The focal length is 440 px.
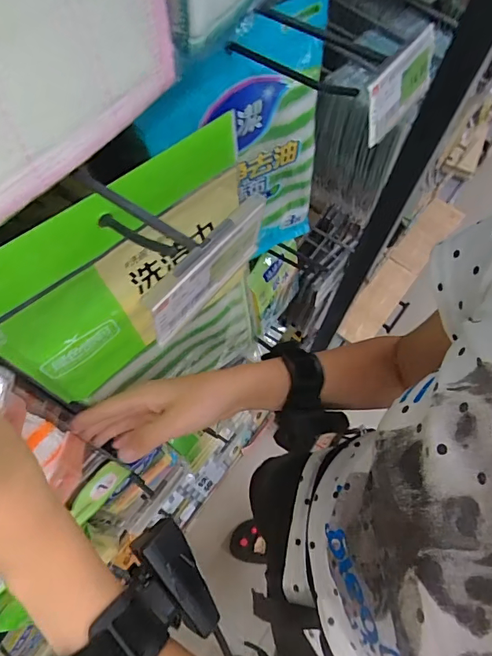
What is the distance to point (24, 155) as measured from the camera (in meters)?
0.192

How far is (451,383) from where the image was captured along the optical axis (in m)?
0.257

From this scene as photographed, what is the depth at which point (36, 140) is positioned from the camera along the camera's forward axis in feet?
0.631

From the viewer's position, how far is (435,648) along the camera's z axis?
0.216 m

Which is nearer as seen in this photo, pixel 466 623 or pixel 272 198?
pixel 466 623

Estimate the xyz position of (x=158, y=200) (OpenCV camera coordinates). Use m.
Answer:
(-0.056, -0.081, 0.278)

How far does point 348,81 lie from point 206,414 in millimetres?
442

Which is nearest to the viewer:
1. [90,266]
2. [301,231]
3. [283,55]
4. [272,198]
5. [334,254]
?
[90,266]

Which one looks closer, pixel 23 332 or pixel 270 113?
pixel 23 332

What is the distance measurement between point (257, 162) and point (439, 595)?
1.293 feet

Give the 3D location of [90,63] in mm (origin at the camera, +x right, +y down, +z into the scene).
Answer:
(-70, -119, 197)

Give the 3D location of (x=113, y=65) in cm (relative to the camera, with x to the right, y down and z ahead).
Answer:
(-6.2, -12.3, 20.6)

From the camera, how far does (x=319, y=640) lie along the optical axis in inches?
15.27

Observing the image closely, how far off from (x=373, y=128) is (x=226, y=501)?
3.995 ft

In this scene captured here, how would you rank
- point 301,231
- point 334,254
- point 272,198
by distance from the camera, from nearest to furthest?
point 272,198 < point 301,231 < point 334,254

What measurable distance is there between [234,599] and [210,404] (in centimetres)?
108.4

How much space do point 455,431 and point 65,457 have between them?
298 mm

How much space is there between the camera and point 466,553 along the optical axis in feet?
0.714

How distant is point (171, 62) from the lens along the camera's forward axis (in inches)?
9.29

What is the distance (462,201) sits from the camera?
1.543 meters

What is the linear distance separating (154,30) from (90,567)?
28.2 cm

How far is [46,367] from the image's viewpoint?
30.2cm

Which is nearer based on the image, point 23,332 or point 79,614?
point 79,614
